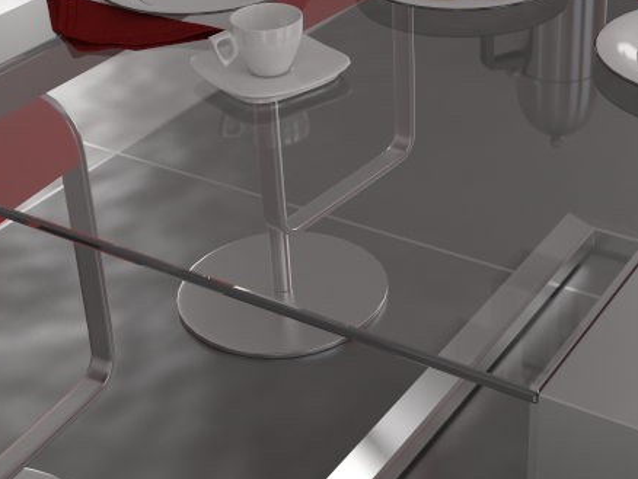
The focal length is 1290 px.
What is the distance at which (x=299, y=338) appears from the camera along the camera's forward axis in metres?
2.46

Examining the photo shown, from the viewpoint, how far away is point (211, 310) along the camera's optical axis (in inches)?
100

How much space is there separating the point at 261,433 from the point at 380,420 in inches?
8.1

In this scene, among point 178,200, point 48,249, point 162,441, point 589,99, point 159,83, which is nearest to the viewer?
point 178,200

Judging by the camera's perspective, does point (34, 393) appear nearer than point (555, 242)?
No

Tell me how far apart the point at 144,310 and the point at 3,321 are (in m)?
0.28

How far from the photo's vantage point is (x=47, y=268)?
273 cm

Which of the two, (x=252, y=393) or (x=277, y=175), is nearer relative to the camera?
(x=277, y=175)

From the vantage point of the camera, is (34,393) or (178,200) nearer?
(178,200)

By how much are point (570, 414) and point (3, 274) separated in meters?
2.15

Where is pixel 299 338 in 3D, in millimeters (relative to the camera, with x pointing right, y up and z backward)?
(-36, -186, -2456)

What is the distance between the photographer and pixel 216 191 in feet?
3.13

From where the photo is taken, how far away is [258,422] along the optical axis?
2.28 meters

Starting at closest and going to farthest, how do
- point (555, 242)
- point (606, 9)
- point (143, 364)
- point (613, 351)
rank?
point (613, 351) → point (555, 242) → point (606, 9) → point (143, 364)

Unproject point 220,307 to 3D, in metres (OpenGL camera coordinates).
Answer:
(-0.19, -0.13, -2.56)

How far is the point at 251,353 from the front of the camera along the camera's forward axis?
2429 mm

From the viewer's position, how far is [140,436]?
2.27 meters

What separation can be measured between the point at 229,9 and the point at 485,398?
125 cm

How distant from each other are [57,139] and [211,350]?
145cm

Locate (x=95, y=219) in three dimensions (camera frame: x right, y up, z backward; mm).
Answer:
(-159, 15, -928)

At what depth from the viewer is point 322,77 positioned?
1081mm

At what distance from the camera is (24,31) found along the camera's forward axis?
4.05 feet

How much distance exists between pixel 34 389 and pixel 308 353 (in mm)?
501
